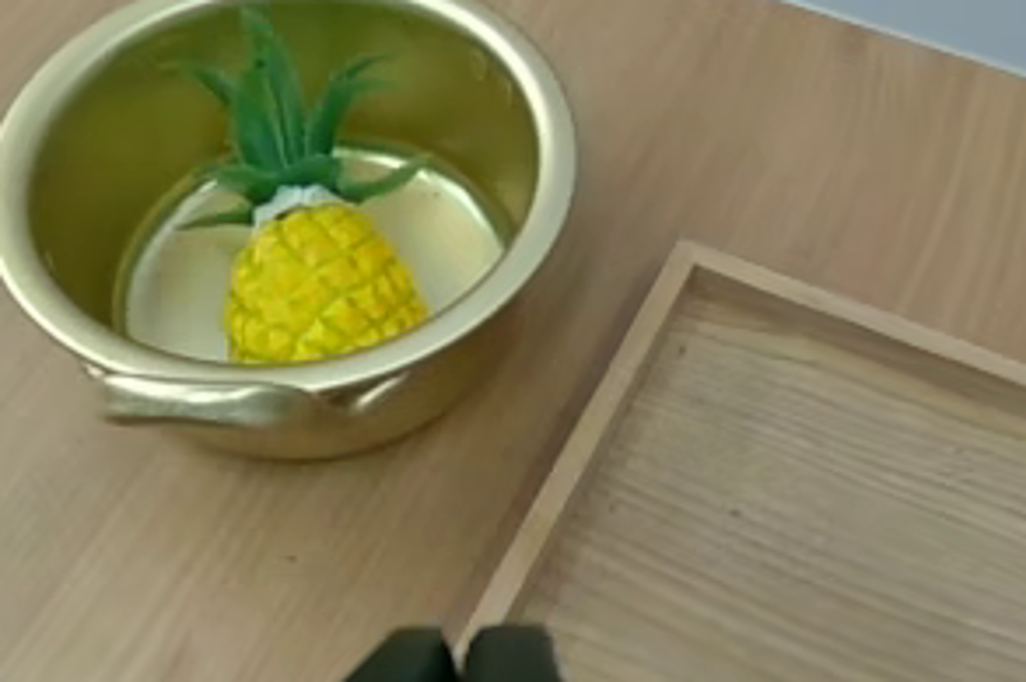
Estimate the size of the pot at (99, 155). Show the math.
True size ≈ 15.7 cm
Edge pixels: (137, 5), (455, 396)
Size in pixels = √((455 - 137)² + (396 - 5)²) = 504 px
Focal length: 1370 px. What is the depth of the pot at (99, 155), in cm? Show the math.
Distance = focal length · true size / size in pixels = 1370 · 15.7 / 504 = 42.7 cm
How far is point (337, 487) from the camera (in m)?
0.405
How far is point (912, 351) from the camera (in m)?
0.415
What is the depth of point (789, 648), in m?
0.371
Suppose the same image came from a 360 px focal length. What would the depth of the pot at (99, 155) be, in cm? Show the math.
Distance = focal length · true size / size in pixels = 360 · 15.7 / 504 = 11.2 cm
